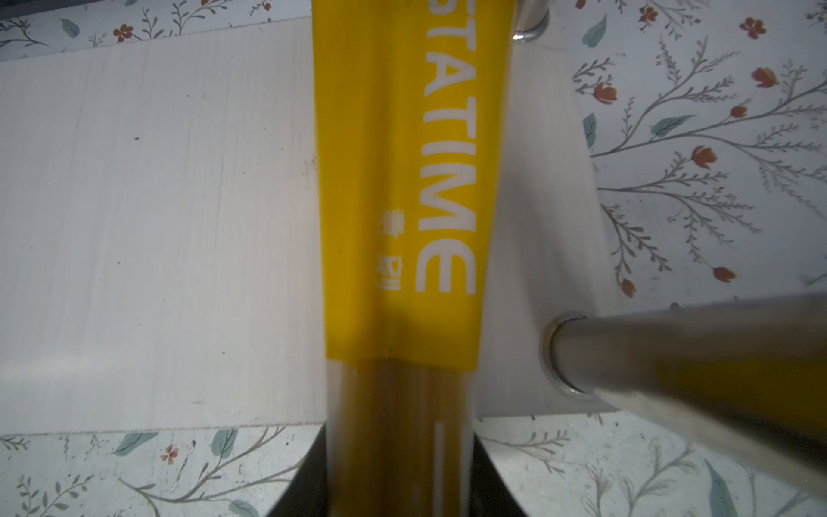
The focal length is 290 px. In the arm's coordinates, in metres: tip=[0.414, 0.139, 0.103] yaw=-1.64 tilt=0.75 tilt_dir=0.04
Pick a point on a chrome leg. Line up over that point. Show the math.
Chrome leg: pixel (671, 349)
Spot straight below the gripper: (401, 401)
Gap right in the image ≈ 0.064 m
Gap up in the image ≈ 0.021 m
Image right, in the arm's axes = (cos(yaw), sin(yaw)) = (cos(-1.64), sin(-1.64)) = (-0.069, -0.998)
Image up, in the arm's axes = (-sin(yaw), cos(yaw)) = (0.998, -0.069)
Move = gap right · image right + gap up · image up = 0.064 · (-0.069, -0.998) + 0.021 · (0.998, -0.069) = (0.017, -0.065) m
Goal = tip + move = (0.414, 0.139) + (0.017, -0.065) = (0.431, 0.074) m
Length of the move = √(0.017² + (-0.065)²) = 0.067 m
Already lined up (within 0.02 m)? 0.067 ≥ 0.02, so no
